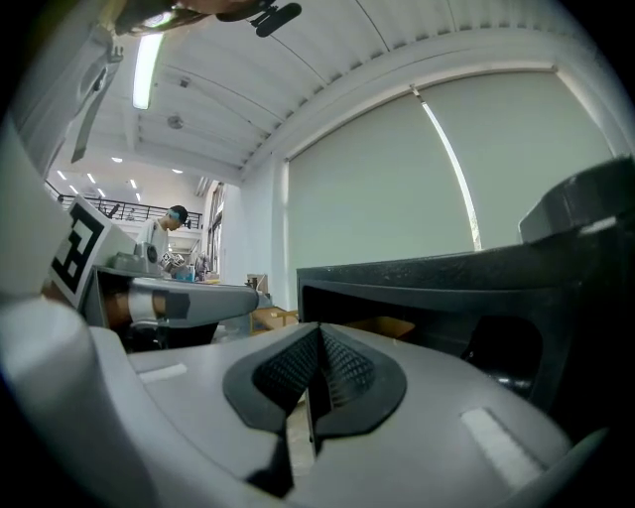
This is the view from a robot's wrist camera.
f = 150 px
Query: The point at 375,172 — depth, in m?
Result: 1.097
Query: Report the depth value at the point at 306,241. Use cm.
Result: 156.5
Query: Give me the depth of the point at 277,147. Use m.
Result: 1.734
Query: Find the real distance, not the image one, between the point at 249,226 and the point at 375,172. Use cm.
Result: 177.4
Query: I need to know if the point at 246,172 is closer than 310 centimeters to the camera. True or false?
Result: True.
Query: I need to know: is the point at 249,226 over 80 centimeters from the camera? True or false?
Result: True.
